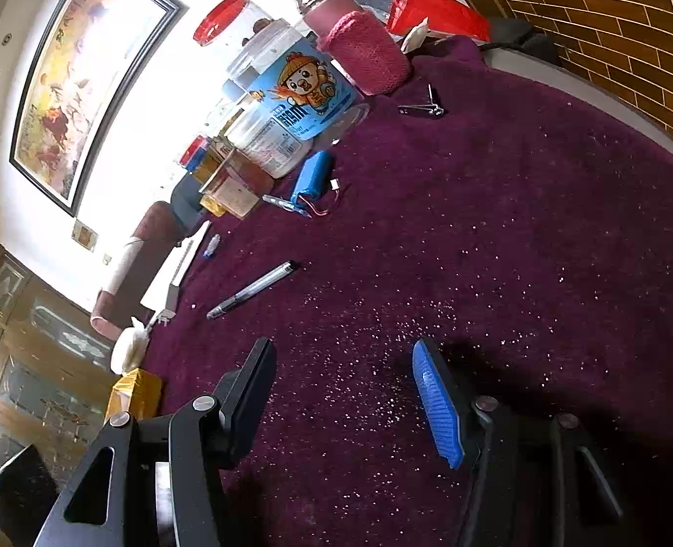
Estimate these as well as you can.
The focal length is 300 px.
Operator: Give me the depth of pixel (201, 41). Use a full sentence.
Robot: From the lens, pixel (201, 41) is about 24.9 cm away.
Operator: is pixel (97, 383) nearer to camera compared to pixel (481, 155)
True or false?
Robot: false
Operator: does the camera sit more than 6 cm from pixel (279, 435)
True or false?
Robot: true
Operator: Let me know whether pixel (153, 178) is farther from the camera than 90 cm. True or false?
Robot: true
